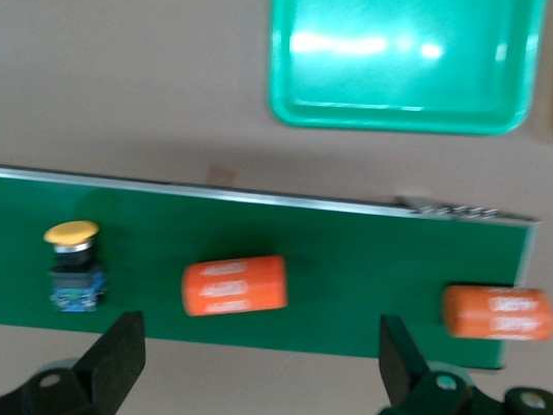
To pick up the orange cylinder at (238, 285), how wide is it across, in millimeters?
~45 mm

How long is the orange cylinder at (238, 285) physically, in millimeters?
~89 mm

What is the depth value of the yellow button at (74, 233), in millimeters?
~348 mm

